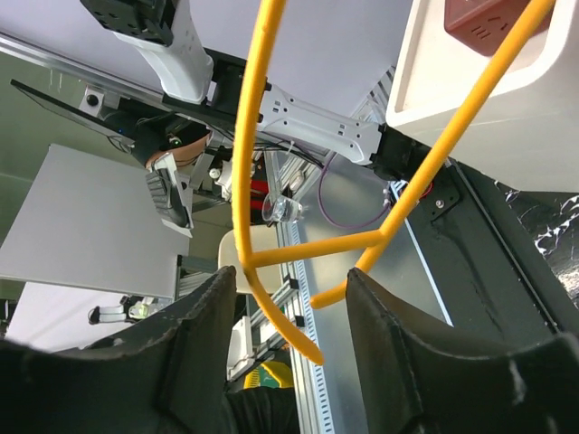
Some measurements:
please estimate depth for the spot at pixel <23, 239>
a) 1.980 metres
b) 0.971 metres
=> a
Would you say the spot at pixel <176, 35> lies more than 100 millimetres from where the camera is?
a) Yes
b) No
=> a
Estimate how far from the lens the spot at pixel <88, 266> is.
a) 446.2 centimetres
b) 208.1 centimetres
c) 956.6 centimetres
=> b
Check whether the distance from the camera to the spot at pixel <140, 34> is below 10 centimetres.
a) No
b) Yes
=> a
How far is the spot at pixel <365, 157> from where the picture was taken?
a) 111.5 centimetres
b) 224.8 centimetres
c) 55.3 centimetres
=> c
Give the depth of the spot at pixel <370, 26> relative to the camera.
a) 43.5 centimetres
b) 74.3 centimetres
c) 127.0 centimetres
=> b
